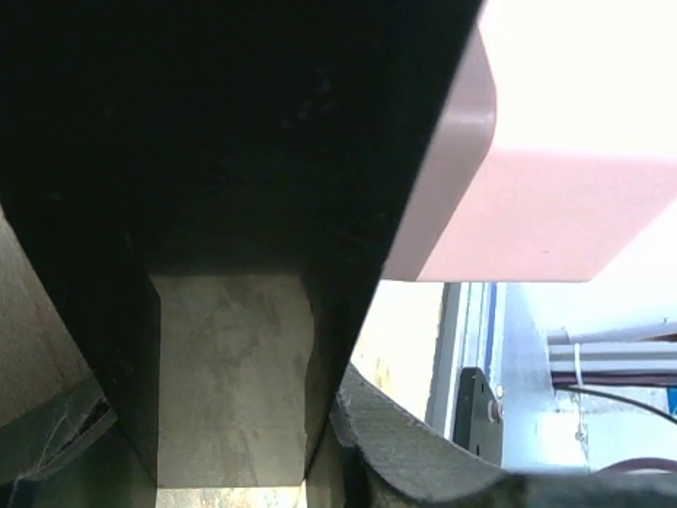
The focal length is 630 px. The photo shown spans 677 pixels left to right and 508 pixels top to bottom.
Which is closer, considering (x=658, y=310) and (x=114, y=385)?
(x=114, y=385)

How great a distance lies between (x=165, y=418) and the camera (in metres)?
0.10

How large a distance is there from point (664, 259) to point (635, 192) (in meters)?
0.56

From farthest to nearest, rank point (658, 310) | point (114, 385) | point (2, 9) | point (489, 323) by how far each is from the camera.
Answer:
point (658, 310) > point (489, 323) > point (114, 385) > point (2, 9)

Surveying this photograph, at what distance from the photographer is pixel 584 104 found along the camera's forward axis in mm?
78

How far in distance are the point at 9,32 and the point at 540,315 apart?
691 mm

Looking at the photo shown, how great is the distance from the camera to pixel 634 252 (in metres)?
0.58

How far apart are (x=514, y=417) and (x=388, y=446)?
463mm

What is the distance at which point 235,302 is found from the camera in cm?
6.8

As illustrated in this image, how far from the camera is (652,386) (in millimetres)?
687

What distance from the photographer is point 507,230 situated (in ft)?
0.28

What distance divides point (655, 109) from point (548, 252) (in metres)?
0.02

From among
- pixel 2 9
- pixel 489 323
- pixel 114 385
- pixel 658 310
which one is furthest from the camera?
pixel 658 310

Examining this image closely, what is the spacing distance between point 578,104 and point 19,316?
0.10 metres

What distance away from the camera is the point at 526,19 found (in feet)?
0.28

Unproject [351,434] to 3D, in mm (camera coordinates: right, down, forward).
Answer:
(1, 24, 85)

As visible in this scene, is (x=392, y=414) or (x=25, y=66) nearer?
(x=25, y=66)

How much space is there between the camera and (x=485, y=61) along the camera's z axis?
0.252ft

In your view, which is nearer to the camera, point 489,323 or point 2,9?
point 2,9

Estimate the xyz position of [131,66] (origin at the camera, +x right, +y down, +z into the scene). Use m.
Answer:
(-0.015, -0.013, 0.042)

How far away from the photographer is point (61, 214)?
0.05 meters

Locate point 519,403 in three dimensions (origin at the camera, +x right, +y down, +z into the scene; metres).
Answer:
(0.145, 0.123, 0.536)
